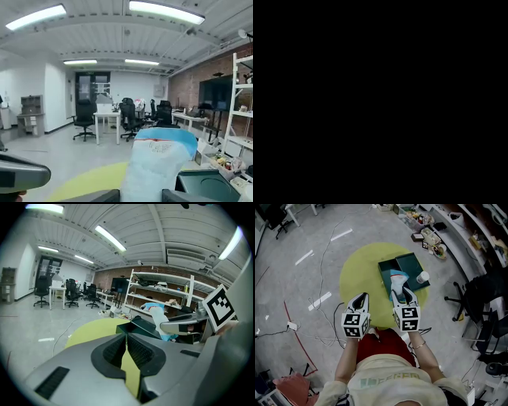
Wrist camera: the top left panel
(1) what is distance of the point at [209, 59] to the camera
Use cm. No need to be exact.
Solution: 314 cm.
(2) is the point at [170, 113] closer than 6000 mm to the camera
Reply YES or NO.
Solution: YES.
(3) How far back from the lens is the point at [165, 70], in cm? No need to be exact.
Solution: 603 cm.
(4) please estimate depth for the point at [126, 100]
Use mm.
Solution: 3069 mm.
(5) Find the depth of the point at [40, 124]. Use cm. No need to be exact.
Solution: 351 cm.
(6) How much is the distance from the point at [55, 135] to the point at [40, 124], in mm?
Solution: 644 mm.
